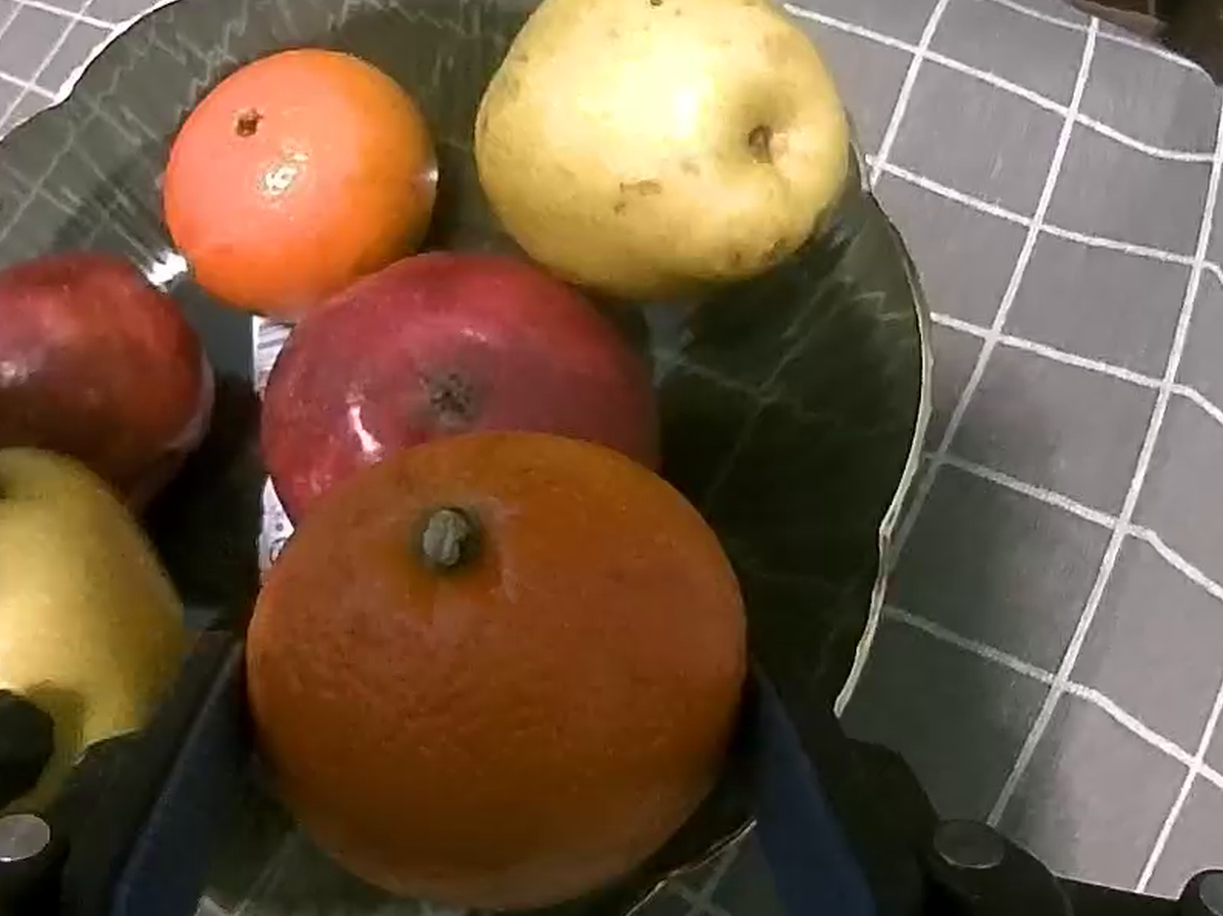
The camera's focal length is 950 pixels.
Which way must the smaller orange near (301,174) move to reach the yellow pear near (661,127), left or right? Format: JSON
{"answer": "right"}
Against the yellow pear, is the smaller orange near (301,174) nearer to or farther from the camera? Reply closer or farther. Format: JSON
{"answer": "farther"}
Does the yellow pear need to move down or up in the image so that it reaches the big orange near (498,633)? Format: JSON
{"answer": "down"}
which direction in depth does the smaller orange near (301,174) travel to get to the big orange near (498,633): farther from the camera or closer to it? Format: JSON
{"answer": "closer"}
